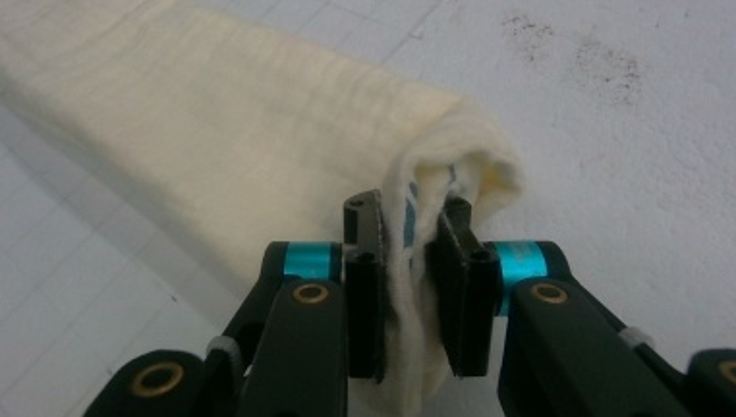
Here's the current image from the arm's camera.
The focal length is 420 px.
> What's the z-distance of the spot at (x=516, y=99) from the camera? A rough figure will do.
Approx. 133 mm.
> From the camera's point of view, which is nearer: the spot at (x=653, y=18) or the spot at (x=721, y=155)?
The spot at (x=721, y=155).
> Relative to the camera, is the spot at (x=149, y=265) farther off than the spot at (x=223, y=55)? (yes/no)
No.
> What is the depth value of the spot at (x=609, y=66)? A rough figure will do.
Approx. 135 mm.
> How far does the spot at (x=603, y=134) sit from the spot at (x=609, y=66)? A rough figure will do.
Approx. 27 mm.
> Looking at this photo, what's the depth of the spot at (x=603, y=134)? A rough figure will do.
Approx. 124 mm.
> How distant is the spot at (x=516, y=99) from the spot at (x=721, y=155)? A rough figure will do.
Approx. 56 mm.
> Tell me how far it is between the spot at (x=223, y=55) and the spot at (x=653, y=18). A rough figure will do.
Approx. 147 mm.
